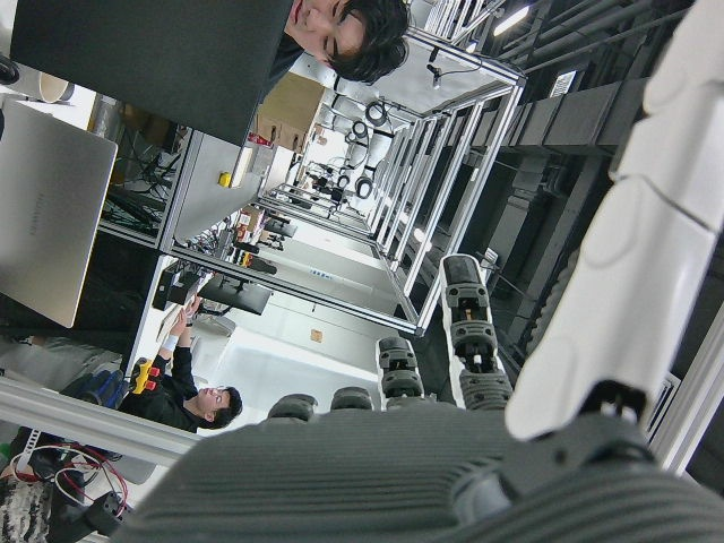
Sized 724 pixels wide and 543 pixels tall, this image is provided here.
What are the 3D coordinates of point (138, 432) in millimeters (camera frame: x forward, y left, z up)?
(553, 237, -166)

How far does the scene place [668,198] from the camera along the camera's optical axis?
0.08 m

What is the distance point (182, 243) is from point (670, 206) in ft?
8.28

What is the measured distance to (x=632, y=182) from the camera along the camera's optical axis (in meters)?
0.09

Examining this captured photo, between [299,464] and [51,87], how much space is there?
0.91 metres

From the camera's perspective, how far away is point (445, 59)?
2173 mm

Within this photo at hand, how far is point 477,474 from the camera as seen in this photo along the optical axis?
8.5 centimetres

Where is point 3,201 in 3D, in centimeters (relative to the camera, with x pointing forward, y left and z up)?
(84.1, 57.9, 11.8)

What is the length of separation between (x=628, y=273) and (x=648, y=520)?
0.04 m

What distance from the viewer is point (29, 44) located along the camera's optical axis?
2.116ft

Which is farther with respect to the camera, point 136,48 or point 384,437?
point 136,48

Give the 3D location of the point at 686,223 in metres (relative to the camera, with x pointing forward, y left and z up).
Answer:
(0.081, -0.050, 0.008)

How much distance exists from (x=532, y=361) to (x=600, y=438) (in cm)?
2.1

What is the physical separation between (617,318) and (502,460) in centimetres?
3.0

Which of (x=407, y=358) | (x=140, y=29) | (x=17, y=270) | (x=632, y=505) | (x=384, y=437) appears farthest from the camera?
(x=17, y=270)

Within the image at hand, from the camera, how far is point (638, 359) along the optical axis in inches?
3.19

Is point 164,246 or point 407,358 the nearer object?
point 407,358

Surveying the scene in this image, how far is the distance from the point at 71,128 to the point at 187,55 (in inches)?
11.60

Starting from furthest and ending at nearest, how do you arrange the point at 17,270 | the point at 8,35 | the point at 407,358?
the point at 17,270
the point at 8,35
the point at 407,358

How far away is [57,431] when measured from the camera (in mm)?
544

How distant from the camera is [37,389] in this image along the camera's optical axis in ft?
1.83

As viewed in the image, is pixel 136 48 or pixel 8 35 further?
pixel 8 35

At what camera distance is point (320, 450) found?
0.09 metres
